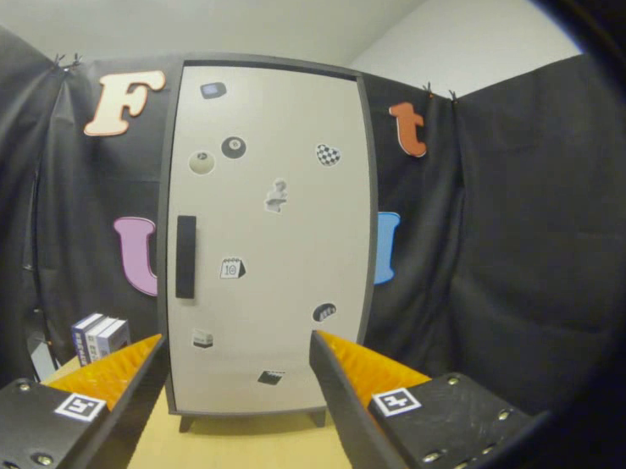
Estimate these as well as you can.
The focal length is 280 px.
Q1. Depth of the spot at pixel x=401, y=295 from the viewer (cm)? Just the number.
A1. 109.2

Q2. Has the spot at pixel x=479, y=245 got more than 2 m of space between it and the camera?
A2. nope

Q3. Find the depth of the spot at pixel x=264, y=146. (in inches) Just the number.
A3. 17.1

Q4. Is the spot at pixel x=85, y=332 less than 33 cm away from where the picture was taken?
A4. nope

